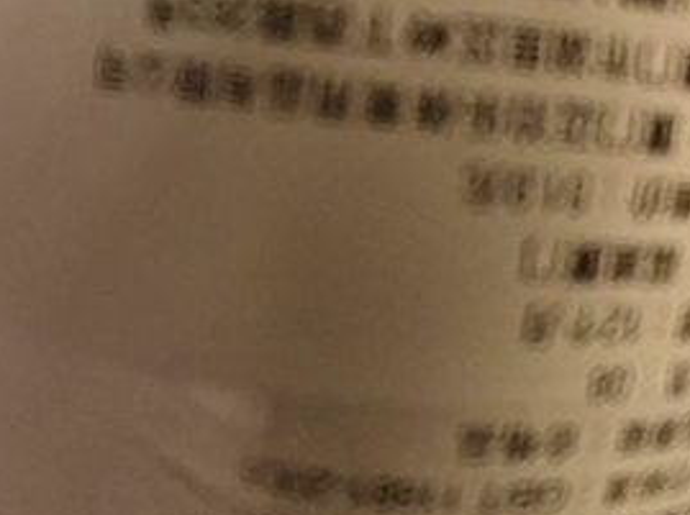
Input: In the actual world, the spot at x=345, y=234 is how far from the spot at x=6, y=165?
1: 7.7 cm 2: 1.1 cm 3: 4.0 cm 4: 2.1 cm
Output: 4: 2.1 cm
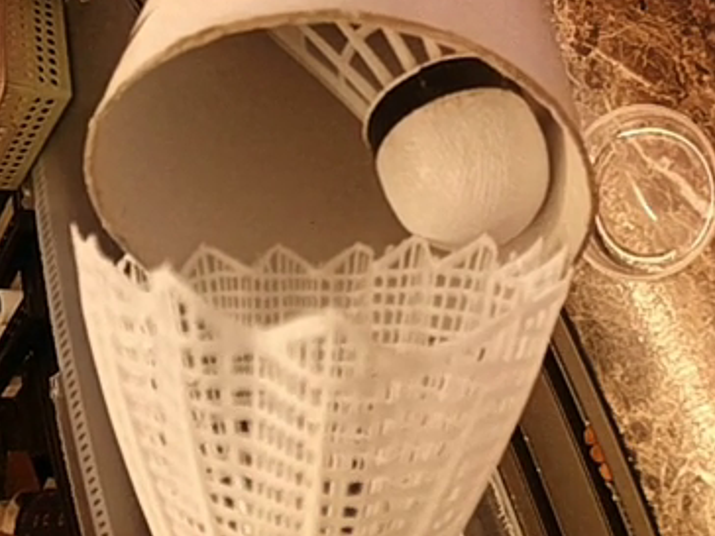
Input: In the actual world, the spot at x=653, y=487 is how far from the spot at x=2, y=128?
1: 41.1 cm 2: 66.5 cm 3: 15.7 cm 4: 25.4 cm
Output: 2: 66.5 cm
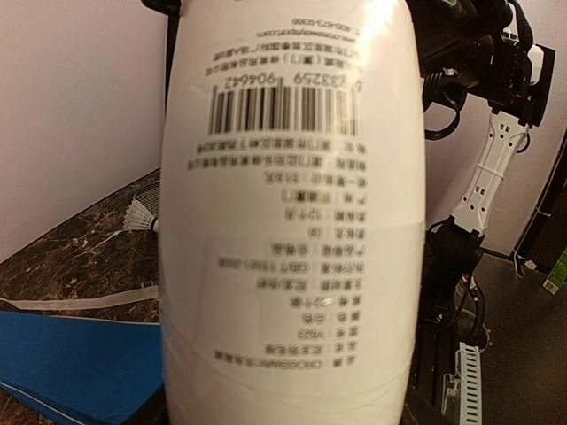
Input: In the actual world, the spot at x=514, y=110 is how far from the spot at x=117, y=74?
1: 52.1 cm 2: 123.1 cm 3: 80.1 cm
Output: 3: 80.1 cm
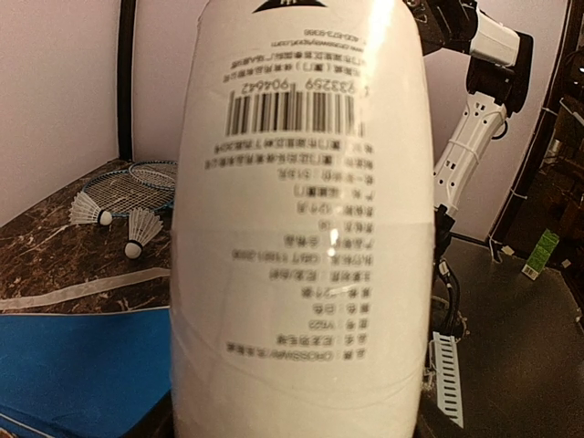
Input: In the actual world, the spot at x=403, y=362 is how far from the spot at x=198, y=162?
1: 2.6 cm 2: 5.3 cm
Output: 2: 5.3 cm
